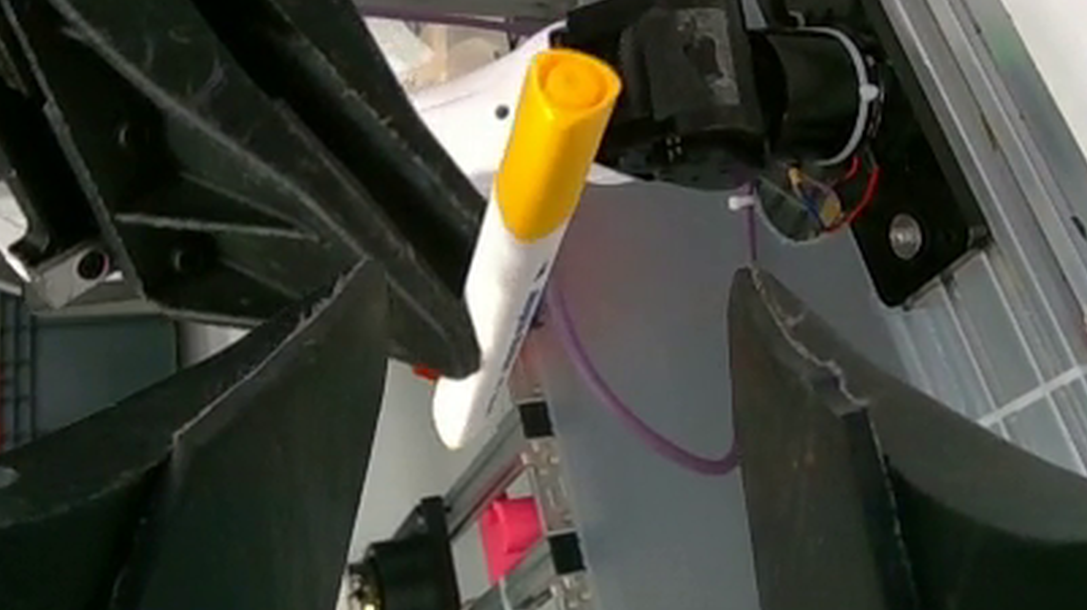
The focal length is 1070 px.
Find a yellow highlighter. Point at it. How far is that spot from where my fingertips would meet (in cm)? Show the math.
Where the fingertips would meet: at (557, 286), depth ≈ 14.9 cm
Yellow highlighter: at (567, 98), depth ≈ 13.7 cm
Ahead = object depth - fingertip depth = 13.7 - 14.9 = -1.2 cm
Right of the fingertips ≈ 0.2 cm
Down from the fingertips ≈ -2.5 cm
Total distance = √(ahead² + right² + down²) = √((-1.2)² + 0.2² + (-2.5)²) = 2.8 cm
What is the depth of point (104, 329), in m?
2.30
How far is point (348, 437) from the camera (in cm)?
12.3
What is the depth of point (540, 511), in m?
0.86
